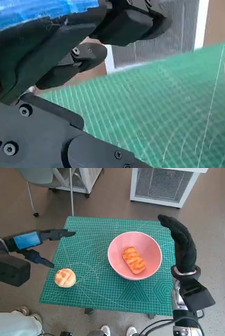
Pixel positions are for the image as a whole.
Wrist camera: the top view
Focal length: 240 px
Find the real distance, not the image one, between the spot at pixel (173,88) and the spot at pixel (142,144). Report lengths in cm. Roughly 13.5 cm
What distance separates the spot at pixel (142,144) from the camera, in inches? Roughly 13.4 in
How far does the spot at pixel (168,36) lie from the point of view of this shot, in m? Roughly 1.214 m
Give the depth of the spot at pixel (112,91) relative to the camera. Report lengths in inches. Roughly 17.5 in
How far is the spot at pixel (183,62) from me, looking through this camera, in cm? Roughly 49.1 cm
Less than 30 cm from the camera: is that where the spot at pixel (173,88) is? No
